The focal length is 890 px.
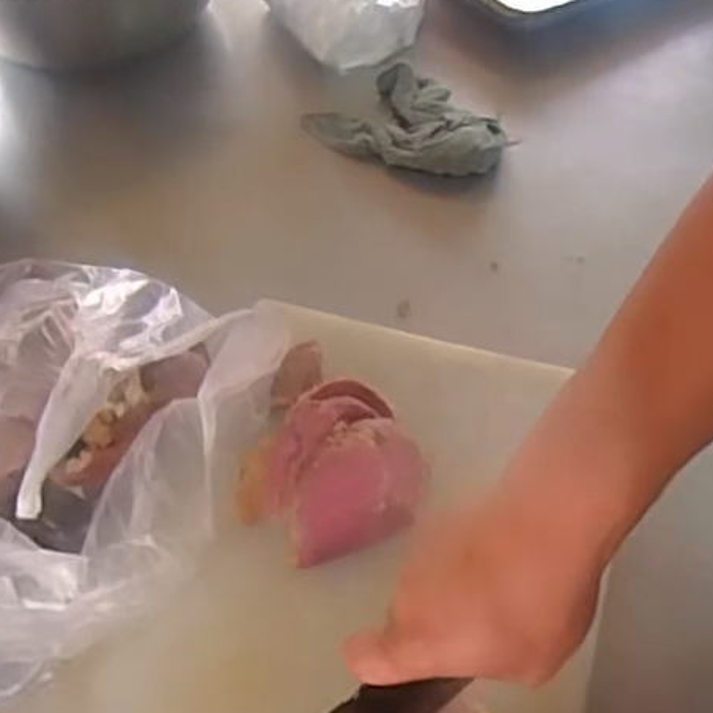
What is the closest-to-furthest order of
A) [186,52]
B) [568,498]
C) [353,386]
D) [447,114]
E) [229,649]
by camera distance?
[568,498] < [229,649] < [353,386] < [447,114] < [186,52]

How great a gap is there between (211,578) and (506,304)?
0.338m

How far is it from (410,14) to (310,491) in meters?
0.661

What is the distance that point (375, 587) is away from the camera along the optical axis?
1.951 feet

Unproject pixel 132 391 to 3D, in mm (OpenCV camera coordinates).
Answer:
(-156, 23, 623)

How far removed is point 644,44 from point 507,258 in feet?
1.560

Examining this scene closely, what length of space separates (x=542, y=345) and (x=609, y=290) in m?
0.093

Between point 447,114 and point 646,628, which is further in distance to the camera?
point 447,114

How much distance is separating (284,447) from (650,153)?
546 millimetres

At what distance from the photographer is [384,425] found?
605mm

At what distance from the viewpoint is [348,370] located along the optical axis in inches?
26.83

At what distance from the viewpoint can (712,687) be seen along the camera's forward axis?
22.02 inches

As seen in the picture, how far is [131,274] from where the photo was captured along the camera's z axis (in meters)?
0.660

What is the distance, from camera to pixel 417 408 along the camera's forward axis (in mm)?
665

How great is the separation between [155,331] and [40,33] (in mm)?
626

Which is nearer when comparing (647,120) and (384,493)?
(384,493)

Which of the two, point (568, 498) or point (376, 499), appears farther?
point (376, 499)

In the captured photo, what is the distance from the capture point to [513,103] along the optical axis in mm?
1112

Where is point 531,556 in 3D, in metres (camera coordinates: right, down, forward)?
(0.074, 0.084, 0.394)

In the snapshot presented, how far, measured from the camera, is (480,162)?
0.874m

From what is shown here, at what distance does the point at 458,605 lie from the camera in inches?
15.81

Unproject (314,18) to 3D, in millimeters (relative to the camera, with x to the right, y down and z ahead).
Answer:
(-49, -392, 996)

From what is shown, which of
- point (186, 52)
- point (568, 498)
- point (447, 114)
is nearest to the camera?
point (568, 498)
